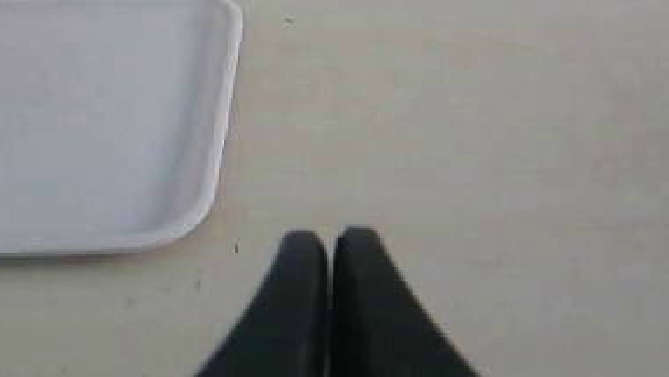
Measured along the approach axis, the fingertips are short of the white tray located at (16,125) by 285mm.
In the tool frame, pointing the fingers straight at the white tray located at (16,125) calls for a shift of 151mm to the left and 104mm down.
